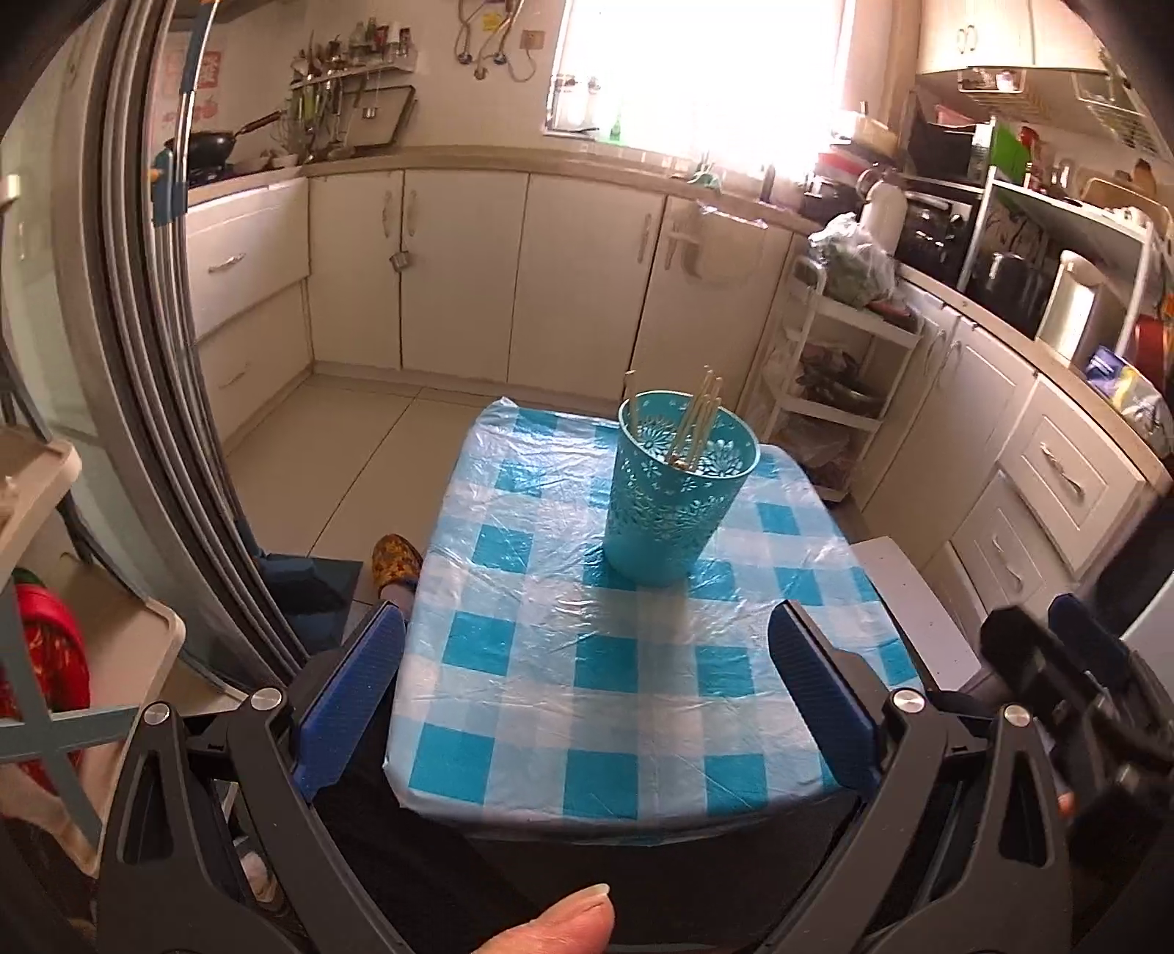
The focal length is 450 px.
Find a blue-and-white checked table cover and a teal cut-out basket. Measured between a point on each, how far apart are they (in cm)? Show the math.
Blue-and-white checked table cover: at (564, 697), depth ≈ 33.8 cm
Teal cut-out basket: at (666, 511), depth ≈ 37.3 cm
Difference across the image ≈ 17.3 cm
Depth difference = 37.3 − 33.8 = 3.5 cm
Straight-line distance = √(difference across the image² + depth difference²) = √(17.3² + 3.5²) = 17.7 cm
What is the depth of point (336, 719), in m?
0.070
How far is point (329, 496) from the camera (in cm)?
102.9
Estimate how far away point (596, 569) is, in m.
0.453
